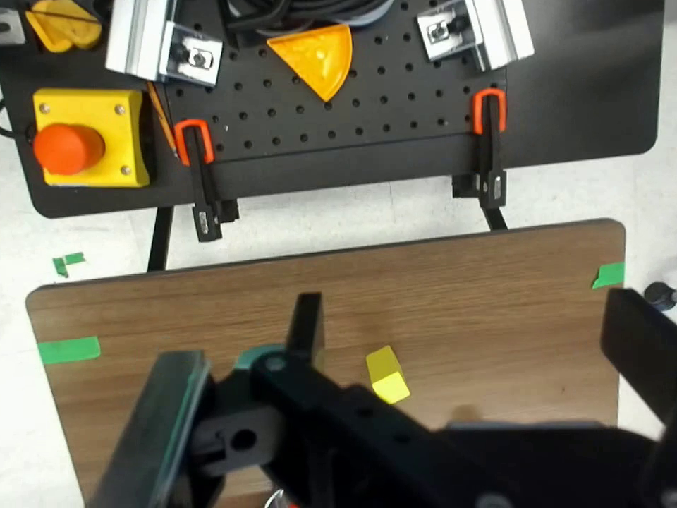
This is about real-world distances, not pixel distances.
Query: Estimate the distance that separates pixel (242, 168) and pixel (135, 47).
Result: ~13.0 centimetres
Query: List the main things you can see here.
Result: Wood-grain table, black perforated table, clamps, yellow box with red button, yellow block, green tape, metal brackets, cables, dark gripper parts
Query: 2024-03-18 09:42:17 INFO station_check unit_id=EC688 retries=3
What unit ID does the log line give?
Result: EC688
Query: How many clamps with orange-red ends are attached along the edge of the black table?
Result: There are two clamps with orange-red ends.
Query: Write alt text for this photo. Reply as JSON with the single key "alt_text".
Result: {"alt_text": "View from above of a wood-grain tabletop next to a black perforated work surface, with dark gripper parts in the foreground"}
